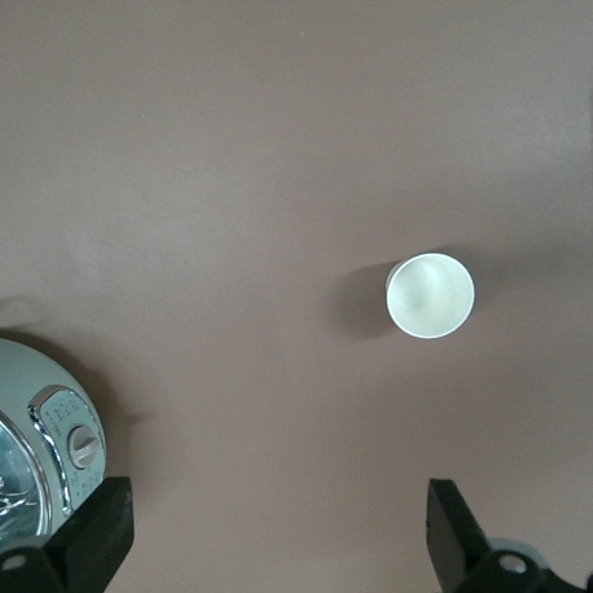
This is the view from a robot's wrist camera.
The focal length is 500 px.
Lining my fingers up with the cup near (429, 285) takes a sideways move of 13 centimeters right.
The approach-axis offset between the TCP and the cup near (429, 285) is 37 centimeters.
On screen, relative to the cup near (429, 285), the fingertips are lower.
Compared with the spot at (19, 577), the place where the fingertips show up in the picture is higher.
